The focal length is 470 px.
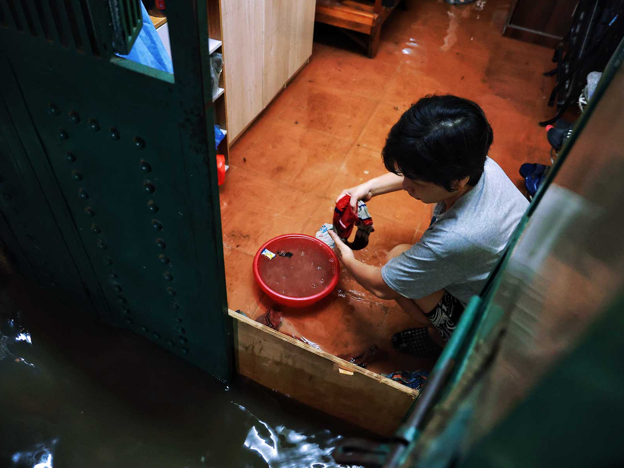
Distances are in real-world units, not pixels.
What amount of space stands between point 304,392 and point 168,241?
2.71 ft

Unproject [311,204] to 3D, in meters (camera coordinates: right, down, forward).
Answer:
(-0.01, -0.17, 2.70)

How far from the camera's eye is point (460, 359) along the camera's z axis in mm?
510

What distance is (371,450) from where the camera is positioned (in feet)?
1.62

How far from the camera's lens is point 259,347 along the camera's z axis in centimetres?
171

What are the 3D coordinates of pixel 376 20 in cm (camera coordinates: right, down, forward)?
(49, -161, 359)

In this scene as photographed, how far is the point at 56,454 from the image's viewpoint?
1655mm

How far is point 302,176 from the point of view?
2857mm

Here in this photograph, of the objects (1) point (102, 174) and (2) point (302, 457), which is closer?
(1) point (102, 174)

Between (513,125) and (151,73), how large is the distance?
9.77 ft

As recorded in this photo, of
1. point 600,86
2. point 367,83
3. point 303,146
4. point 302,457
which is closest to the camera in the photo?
point 600,86

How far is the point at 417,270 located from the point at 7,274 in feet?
5.93

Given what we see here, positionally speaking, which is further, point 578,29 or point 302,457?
point 578,29

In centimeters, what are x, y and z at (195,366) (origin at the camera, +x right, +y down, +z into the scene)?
(-47, 53, 190)

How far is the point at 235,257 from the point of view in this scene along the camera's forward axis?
2419 millimetres

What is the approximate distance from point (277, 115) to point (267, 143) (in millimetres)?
310

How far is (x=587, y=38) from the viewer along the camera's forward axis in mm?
3278

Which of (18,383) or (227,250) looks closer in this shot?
(18,383)

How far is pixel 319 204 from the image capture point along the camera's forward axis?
270 centimetres

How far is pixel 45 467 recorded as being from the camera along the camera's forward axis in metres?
1.63

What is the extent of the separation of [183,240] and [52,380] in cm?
101

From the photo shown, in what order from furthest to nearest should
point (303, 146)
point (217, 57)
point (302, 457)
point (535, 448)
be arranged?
point (303, 146)
point (217, 57)
point (302, 457)
point (535, 448)

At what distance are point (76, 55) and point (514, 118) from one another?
123 inches
